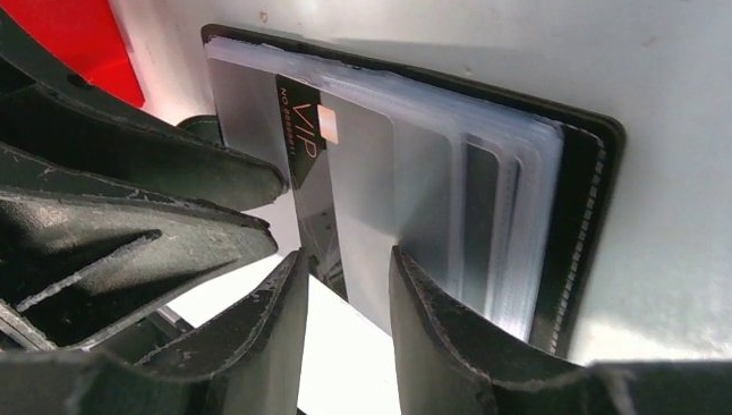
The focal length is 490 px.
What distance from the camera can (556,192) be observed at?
11.1 centimetres

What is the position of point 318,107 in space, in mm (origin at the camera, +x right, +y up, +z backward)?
(-15, 31, -150)

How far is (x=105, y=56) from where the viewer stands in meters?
0.252

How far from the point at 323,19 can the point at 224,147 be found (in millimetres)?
60

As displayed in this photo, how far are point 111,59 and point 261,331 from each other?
0.229 m

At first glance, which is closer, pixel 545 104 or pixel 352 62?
pixel 545 104

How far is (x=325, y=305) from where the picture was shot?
0.231 metres

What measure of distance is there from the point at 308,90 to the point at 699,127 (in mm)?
101

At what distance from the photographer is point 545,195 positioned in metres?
0.111

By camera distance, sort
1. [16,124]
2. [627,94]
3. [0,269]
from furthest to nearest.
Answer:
1. [16,124]
2. [0,269]
3. [627,94]

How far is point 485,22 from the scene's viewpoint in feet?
0.366

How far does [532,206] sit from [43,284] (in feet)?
0.469

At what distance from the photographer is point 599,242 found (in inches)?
4.55

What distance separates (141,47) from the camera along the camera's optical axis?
9.53 inches

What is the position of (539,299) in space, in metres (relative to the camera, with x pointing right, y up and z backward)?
(0.045, -0.024, -0.128)

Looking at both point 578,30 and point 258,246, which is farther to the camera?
point 258,246

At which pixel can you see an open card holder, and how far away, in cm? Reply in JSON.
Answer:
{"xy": [589, 195], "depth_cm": 10.7}

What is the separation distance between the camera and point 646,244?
10.9cm
